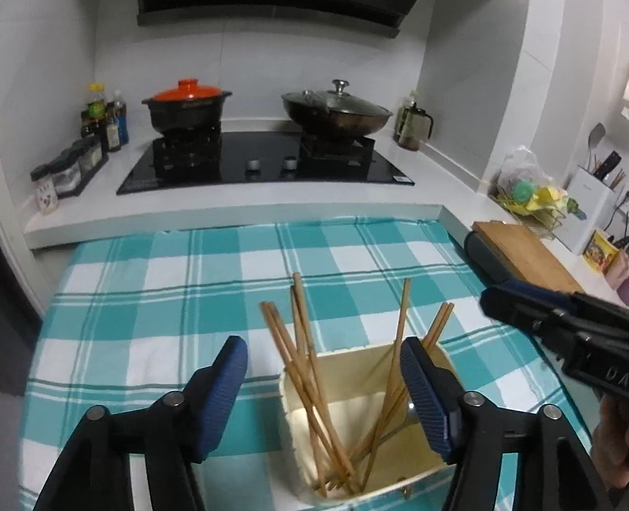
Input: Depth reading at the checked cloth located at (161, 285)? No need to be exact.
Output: 43 centimetres
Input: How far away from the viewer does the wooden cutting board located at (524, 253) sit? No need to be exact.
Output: 51 centimetres
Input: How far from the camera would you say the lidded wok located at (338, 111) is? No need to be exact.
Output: 64 centimetres
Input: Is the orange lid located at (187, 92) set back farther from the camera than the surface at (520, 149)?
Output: no
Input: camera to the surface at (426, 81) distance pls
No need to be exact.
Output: 95 centimetres
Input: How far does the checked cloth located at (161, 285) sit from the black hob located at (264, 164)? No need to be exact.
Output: 41 centimetres
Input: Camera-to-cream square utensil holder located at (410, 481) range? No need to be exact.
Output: 15 centimetres
